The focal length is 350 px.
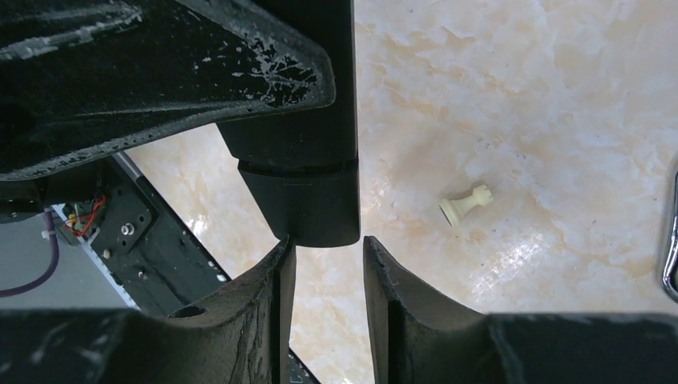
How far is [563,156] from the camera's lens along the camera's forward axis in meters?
0.254

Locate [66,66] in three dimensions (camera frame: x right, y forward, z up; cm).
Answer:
(-4.9, 6.2, 2.3)

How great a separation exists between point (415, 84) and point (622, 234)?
19.0cm

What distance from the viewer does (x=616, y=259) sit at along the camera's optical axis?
252 mm

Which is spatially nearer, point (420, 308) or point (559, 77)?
point (420, 308)

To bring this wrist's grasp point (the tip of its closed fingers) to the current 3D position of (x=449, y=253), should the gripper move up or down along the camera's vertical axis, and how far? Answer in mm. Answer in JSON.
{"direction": "down", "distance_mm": 29}

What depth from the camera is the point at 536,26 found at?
0.250m

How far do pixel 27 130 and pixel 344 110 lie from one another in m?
0.070

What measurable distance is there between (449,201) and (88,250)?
41.7 centimetres

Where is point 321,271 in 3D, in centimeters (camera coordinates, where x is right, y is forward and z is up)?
(-1.7, 32.6, -7.3)

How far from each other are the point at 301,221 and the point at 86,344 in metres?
0.095

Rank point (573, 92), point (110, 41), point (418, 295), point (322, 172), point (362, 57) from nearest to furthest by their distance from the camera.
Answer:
point (110, 41) < point (418, 295) < point (322, 172) < point (573, 92) < point (362, 57)

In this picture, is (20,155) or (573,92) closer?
(20,155)

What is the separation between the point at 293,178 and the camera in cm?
10.5

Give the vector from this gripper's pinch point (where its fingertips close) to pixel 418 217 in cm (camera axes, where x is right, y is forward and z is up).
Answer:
(7.1, 14.4, 0.1)

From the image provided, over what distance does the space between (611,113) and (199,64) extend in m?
0.285

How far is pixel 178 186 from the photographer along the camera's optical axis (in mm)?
365

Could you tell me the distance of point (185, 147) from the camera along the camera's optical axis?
1.172ft

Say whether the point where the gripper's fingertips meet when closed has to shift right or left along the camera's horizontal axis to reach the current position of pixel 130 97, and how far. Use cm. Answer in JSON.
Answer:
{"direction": "left", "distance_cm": 3.8}

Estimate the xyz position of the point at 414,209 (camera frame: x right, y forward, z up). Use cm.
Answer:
(6.4, 29.3, -1.3)

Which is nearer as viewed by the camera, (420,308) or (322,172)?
(420,308)

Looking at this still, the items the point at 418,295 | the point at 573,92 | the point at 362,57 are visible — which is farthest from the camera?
the point at 362,57

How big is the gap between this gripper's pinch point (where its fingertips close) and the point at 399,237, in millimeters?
162

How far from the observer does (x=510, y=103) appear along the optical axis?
261 mm

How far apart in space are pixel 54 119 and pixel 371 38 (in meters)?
0.258

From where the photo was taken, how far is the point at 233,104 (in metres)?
0.070

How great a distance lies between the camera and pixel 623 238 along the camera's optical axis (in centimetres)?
24.9
